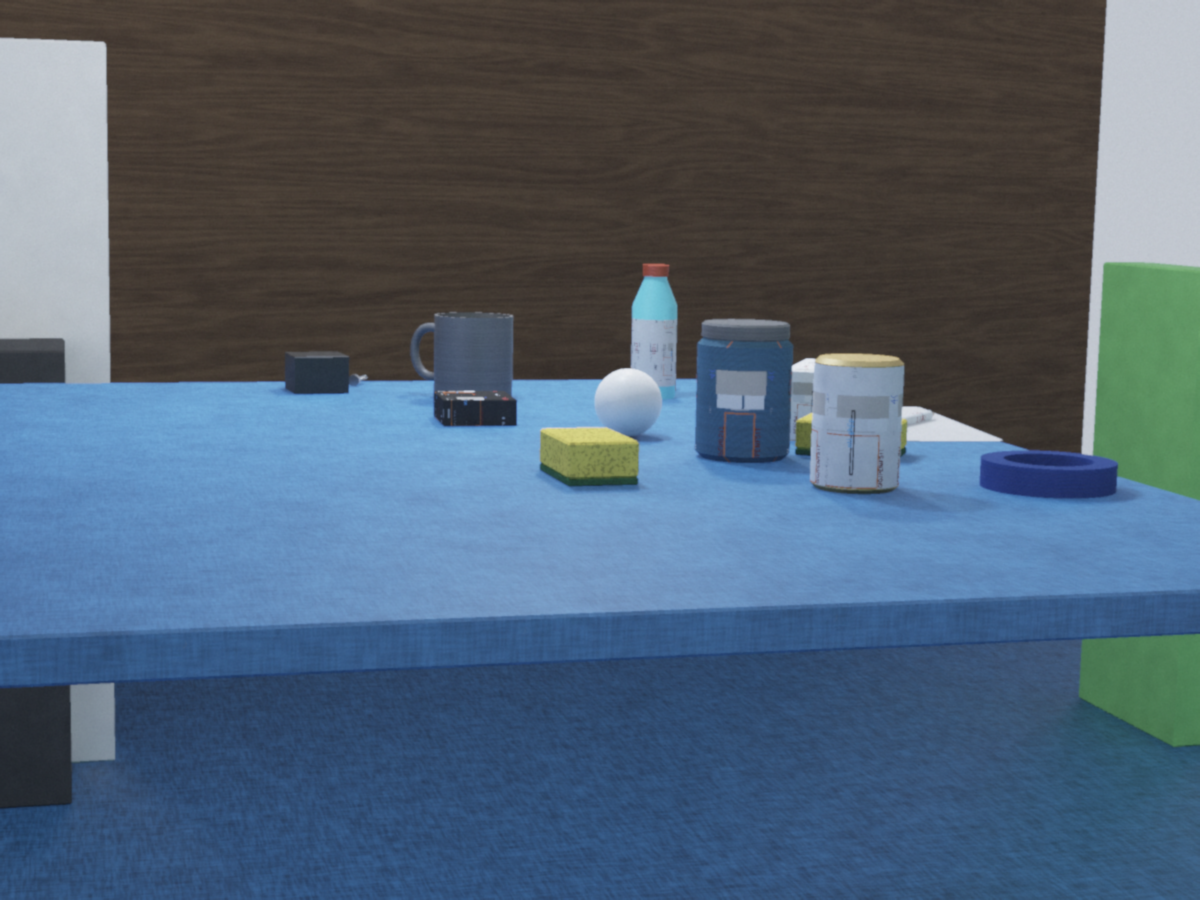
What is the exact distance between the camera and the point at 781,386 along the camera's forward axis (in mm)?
1779

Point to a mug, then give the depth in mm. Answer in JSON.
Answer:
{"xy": [468, 352], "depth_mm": 2187}

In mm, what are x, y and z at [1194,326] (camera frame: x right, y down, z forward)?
(1160, -241, 3831)

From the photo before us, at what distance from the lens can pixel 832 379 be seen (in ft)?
5.282

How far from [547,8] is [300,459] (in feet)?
13.244

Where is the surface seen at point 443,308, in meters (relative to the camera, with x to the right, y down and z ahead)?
(-0.437, -0.395, 5.480)

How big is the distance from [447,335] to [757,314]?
410.2cm

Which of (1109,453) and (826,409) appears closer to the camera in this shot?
(826,409)

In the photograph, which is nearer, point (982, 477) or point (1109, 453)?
point (982, 477)

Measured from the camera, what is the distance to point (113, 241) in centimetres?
484.5

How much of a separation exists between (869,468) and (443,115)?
3.959 metres

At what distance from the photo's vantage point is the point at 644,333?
2.267 meters

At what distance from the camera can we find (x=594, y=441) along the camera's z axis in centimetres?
163.0

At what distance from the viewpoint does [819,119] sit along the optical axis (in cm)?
629.4

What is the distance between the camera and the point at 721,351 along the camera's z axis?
176.8 centimetres

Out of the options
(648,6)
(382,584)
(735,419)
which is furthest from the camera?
(648,6)

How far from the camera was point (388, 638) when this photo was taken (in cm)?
112.5

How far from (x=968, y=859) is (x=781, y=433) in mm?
1684
